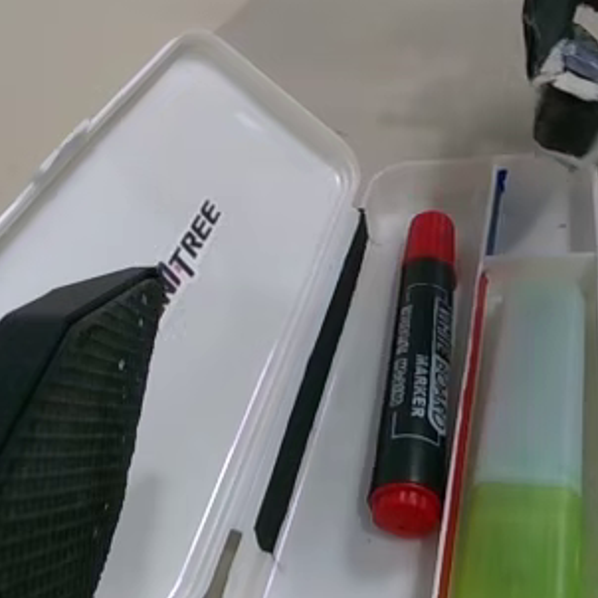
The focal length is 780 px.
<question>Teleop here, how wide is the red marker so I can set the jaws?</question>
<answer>1.8 centimeters</answer>
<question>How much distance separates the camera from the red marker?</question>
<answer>21.2 centimeters</answer>
